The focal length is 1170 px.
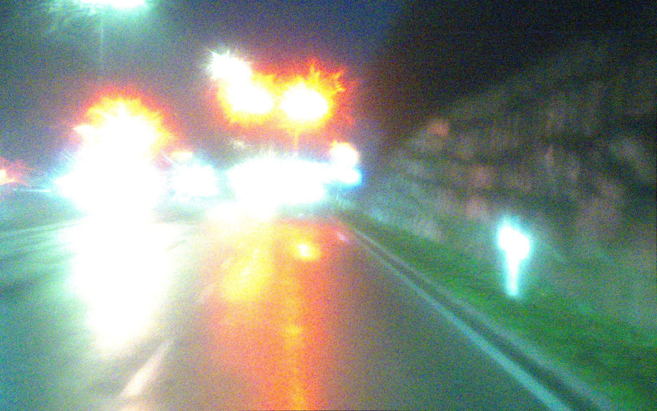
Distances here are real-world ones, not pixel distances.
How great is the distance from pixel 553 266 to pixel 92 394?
7138mm

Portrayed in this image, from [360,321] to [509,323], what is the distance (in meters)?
1.76

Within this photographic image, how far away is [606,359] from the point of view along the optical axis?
971 centimetres

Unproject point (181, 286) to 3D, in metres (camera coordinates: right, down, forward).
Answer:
(-2.08, 1.21, 16.80)

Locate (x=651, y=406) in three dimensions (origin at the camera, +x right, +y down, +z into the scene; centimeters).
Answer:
(214, 134, 773)

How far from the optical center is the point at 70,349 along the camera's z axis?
10922 millimetres

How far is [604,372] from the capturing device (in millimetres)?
8934

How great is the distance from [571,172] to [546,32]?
17.8 m

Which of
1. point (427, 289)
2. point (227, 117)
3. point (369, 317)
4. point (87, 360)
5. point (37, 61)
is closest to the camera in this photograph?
point (87, 360)

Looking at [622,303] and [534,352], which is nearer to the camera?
[534,352]

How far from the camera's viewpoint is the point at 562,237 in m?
14.1

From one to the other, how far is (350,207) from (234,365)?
59.3 meters

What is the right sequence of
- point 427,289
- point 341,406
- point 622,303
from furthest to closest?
point 427,289 → point 622,303 → point 341,406

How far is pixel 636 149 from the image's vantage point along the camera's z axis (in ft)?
39.1

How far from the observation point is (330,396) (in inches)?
341

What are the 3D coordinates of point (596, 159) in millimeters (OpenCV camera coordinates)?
(3077, -473, 13342)

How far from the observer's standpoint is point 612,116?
506 inches

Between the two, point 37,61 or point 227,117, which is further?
point 227,117

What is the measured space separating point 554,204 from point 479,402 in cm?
597

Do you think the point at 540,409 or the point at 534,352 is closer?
the point at 540,409

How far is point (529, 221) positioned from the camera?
14.1 metres

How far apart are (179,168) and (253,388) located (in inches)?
2760

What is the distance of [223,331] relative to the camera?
12.4m
